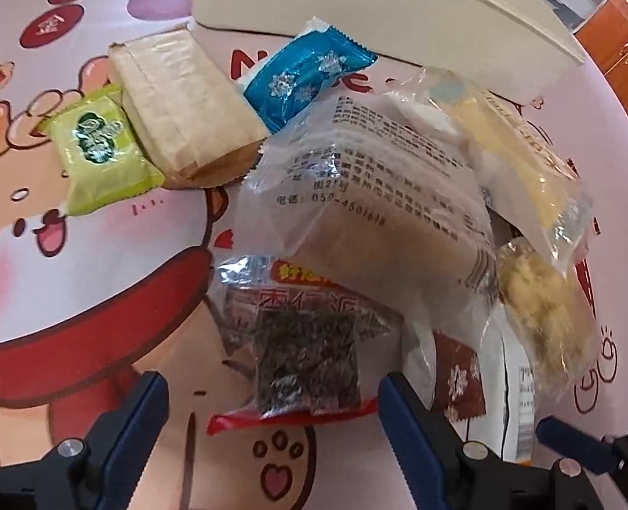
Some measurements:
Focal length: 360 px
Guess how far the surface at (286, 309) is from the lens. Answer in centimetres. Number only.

13.7

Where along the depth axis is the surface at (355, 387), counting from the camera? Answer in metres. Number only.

0.126

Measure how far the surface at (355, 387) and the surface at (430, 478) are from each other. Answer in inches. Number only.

2.4

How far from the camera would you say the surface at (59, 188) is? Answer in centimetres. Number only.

14.3

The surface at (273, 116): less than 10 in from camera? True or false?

True

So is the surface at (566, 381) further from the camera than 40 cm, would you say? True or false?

False

